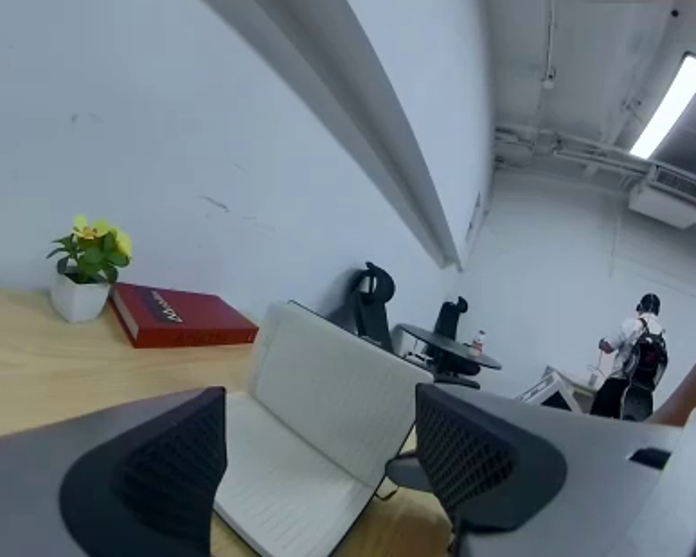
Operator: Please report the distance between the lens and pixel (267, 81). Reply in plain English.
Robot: It's 50.8 cm away.
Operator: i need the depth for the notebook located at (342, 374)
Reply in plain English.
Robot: Roughly 29.4 cm from the viewpoint.
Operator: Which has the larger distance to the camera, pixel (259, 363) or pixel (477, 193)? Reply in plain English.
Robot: My answer is pixel (477, 193).
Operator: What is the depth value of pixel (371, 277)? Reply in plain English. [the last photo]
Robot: Depth: 104.4 cm.
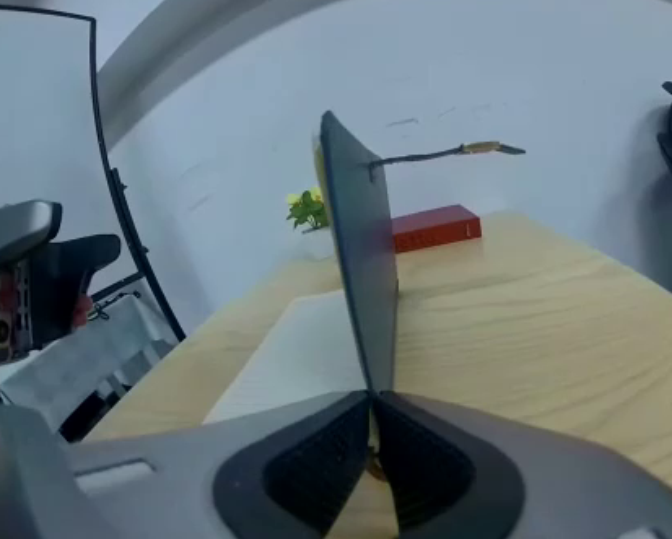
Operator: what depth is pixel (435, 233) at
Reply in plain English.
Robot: About 38.7 cm from the camera.
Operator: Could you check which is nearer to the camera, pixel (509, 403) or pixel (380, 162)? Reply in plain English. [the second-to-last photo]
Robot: The nearer one is pixel (509, 403).
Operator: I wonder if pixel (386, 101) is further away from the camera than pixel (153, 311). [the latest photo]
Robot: no
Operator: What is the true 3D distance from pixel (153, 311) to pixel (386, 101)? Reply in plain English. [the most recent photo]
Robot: Roughly 110.5 cm.
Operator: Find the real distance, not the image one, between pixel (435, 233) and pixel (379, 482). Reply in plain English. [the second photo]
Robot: It's about 36.1 cm.
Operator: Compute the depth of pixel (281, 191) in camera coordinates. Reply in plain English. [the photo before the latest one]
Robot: 67.1 cm or so.
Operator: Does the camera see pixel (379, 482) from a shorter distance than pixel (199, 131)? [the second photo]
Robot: yes
